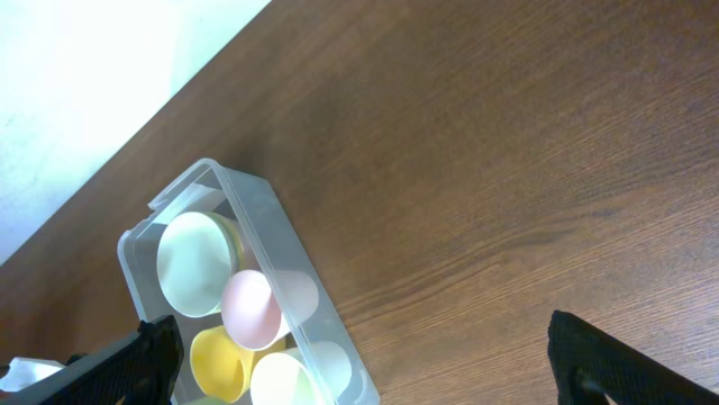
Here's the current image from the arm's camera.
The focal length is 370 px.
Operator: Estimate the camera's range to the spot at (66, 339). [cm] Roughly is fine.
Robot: 65 centimeters
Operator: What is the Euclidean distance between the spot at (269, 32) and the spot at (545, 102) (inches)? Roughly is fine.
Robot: 14 inches
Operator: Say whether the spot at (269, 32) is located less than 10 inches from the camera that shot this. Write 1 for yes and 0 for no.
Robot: 0
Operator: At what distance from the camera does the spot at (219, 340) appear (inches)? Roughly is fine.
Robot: 15 inches
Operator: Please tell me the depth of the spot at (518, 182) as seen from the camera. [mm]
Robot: 338 millimeters
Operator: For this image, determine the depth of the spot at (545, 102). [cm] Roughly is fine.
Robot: 33 centimeters
